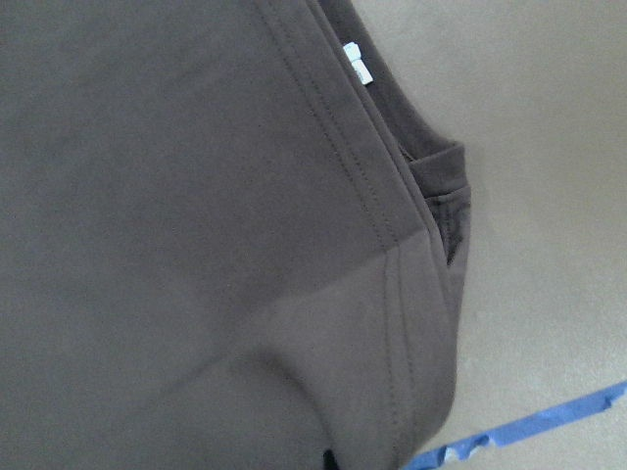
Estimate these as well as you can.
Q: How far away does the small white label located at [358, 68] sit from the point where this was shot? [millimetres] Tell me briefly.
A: 209 mm from the camera.
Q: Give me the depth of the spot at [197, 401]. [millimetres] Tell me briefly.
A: Roughly 217 mm from the viewpoint.
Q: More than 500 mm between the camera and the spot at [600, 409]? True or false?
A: false
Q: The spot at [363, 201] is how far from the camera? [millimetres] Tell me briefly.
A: About 211 mm.
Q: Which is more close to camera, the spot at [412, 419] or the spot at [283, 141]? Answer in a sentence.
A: It looks like the spot at [412, 419] is nearer.
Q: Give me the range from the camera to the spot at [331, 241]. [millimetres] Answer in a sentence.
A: It's 215 mm away.
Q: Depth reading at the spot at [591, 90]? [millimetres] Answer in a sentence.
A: The camera is 196 mm from the spot at [591, 90].
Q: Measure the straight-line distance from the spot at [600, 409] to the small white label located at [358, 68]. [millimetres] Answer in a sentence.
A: That's roughly 195 mm.
